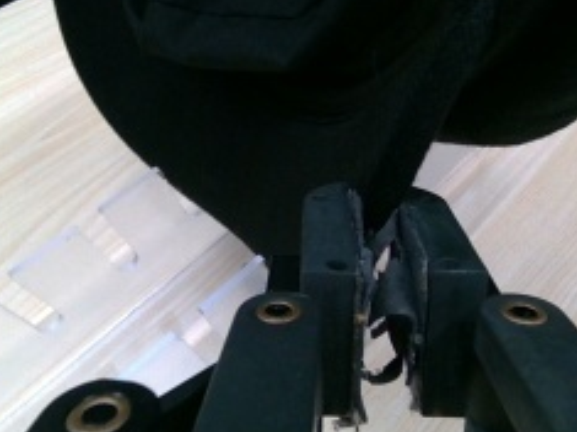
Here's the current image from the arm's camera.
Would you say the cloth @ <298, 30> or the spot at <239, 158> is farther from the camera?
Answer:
spot at <239, 158>
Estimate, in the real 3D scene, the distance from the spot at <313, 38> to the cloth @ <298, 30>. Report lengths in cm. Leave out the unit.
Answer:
0.5
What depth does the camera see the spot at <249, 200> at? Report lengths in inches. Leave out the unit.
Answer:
7.7
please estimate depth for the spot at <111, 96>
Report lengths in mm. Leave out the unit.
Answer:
218
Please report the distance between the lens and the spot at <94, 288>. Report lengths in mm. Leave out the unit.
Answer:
243
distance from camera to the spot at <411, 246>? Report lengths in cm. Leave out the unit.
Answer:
9.1
